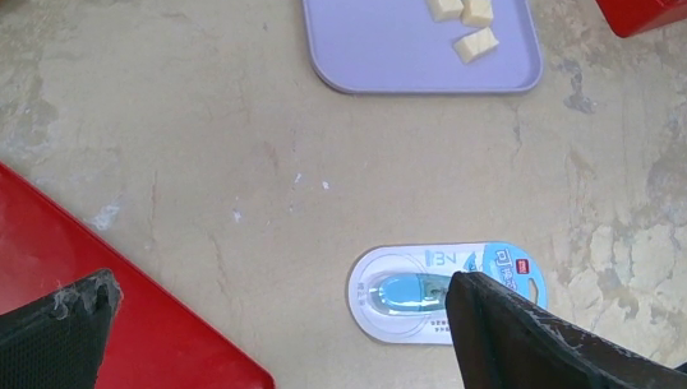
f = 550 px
Query: i need the depth for the spot at (543,105)
Options: 19.9 inches | 10.9 inches
Result: 19.9 inches
Query: i need the depth for the spot at (460,227)
Options: 8.1 inches | 17.4 inches
Result: 17.4 inches
Query: i need the depth for the spot at (213,292)
Options: 33.4 inches | 14.4 inches | 21.9 inches
Result: 14.4 inches
Query: i need the depth for the spot at (3,74)
Options: 25.8 inches | 14.1 inches | 4.2 inches | 7.7 inches
Result: 14.1 inches
Query: i need the depth for the spot at (377,121)
Options: 17.4 inches | 9.0 inches
Result: 17.4 inches
